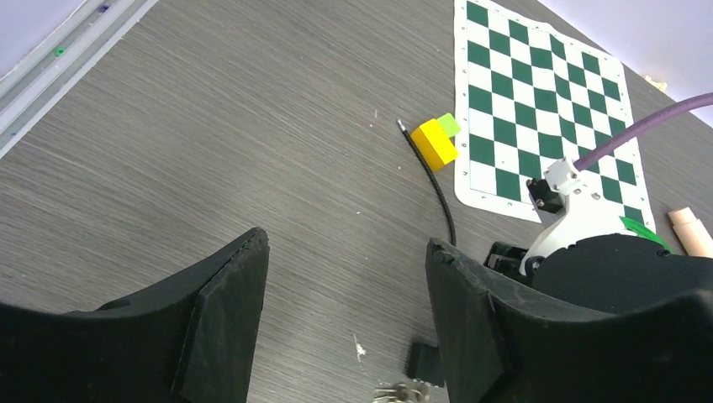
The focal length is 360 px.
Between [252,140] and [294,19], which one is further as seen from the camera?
[294,19]

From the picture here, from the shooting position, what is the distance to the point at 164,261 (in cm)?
28.9

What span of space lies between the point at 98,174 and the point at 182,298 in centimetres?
28.0

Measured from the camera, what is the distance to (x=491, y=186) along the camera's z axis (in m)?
0.431

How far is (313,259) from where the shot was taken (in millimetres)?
332

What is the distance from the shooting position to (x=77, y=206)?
280 mm

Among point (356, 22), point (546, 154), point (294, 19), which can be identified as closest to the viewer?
point (294, 19)

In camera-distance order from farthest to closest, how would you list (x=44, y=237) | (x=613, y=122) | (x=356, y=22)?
(x=613, y=122)
(x=356, y=22)
(x=44, y=237)

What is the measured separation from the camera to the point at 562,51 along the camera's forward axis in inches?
22.29

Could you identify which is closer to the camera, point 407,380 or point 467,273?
point 467,273

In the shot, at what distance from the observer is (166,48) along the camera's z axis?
0.343 m

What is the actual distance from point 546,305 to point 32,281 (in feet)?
1.073

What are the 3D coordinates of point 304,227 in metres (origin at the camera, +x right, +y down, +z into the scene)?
(-0.048, 0.023, 0.338)

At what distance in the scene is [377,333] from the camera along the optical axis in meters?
0.332

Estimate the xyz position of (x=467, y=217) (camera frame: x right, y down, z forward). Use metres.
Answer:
(0.125, 0.016, 0.407)

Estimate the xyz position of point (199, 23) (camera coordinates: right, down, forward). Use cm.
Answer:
(-15.8, -18.1, 36.2)

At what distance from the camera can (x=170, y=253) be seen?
293mm

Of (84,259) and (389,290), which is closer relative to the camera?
(84,259)

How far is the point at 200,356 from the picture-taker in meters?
0.078

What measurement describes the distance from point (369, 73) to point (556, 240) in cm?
27.8

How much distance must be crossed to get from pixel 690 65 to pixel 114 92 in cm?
84.3

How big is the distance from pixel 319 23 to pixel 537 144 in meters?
0.318

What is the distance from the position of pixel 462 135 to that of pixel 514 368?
398 mm
